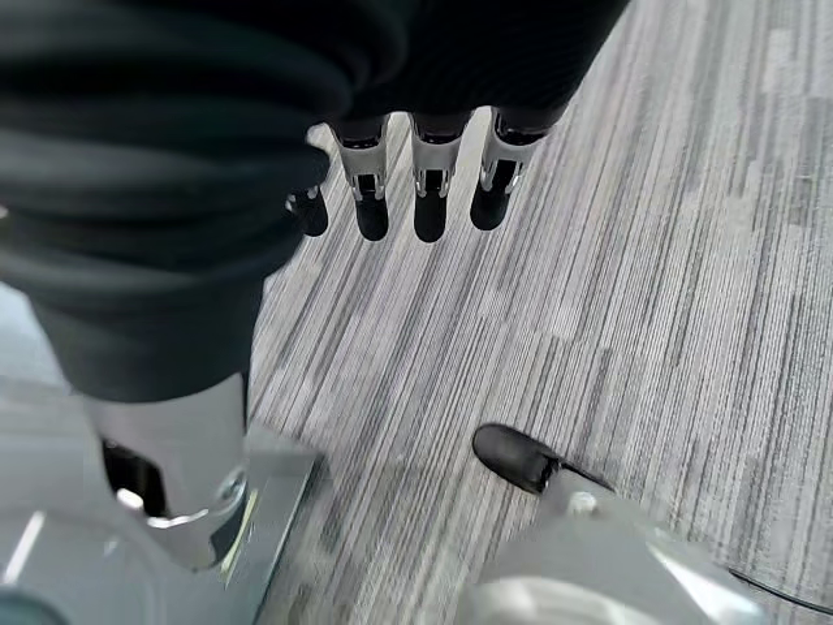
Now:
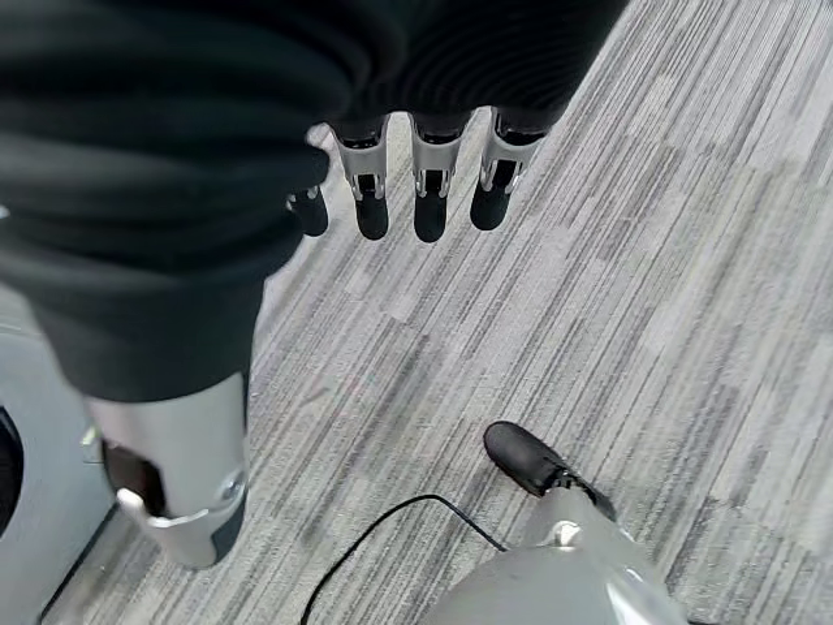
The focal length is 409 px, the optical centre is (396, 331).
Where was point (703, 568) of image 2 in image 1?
out of view
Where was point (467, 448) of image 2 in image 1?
[719, 474]
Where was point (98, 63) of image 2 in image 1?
on the gripper
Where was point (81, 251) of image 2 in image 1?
on the gripper
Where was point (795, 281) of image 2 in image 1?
out of view
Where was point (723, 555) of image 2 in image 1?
out of view
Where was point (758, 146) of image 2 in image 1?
out of view
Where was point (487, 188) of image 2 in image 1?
on the gripper
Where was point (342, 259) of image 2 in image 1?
[472, 279]
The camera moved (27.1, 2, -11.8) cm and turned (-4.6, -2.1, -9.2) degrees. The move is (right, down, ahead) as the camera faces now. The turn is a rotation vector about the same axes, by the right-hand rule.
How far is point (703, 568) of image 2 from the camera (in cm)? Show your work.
Same point in image 1: out of view, so can't triangulate
Depth ~ 49.5 cm
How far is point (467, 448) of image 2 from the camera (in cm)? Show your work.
Same point in image 1: (719, 474)
Lens distortion: small
Corrected for the turn = (719, 474) rotated by (4.6, 2.1, 9.2) degrees = (709, 492)
Parallax in x = 709 - 467 = 242 px
Pixels from centre = 709 - 396 = 313 px
Depth = (focal length * move right - pixels from centre * move ahead) / parallax = (409 * 27.1 - 313 * (-11.8)) / 242 = (11083.9 - (-3693.4)) / 242 = 14777.3 / 242 = 61.1 cm
